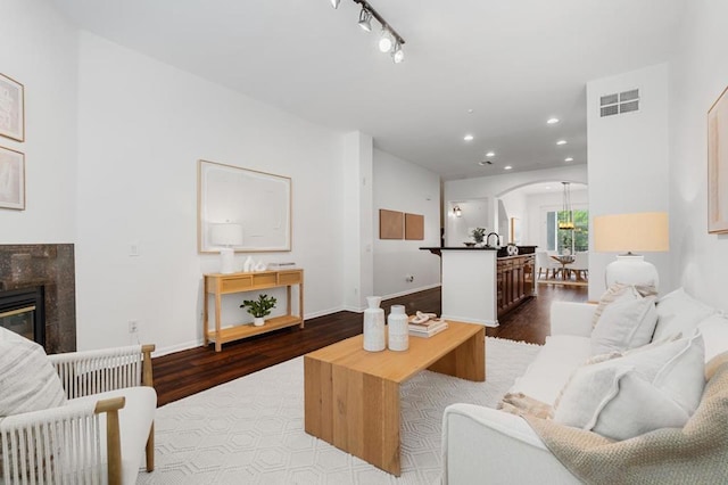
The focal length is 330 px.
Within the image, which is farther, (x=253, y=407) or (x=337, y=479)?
(x=253, y=407)

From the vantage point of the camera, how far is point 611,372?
2.68ft

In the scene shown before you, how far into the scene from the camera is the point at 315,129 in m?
4.93

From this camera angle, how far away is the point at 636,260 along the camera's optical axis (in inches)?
103

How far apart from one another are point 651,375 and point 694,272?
1972mm

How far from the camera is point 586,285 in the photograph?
8.56 metres

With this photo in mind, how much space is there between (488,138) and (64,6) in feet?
17.3

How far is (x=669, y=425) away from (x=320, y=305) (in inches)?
177

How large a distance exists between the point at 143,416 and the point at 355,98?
3.75m

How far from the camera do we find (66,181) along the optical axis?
257 cm

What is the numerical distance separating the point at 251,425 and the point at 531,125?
519 cm

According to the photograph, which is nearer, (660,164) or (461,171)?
(660,164)

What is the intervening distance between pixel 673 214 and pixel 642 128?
977 millimetres

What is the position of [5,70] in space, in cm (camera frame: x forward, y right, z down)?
(202, -218, -104)

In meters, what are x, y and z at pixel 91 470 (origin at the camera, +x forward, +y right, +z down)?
(1.04, -0.85, 0.71)

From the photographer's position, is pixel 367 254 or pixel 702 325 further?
pixel 367 254

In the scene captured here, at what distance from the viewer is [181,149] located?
11.2 feet

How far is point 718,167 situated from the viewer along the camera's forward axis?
171 cm

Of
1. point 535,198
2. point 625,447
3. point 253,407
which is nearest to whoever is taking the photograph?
point 625,447

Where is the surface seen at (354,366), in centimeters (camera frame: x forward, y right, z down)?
(174, -5, 65)

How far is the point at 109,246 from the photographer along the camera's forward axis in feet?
9.50

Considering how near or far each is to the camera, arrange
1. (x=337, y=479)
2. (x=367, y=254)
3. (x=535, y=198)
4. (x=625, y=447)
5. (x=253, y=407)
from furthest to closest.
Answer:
1. (x=535, y=198)
2. (x=367, y=254)
3. (x=253, y=407)
4. (x=337, y=479)
5. (x=625, y=447)

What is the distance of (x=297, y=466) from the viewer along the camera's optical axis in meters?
1.65
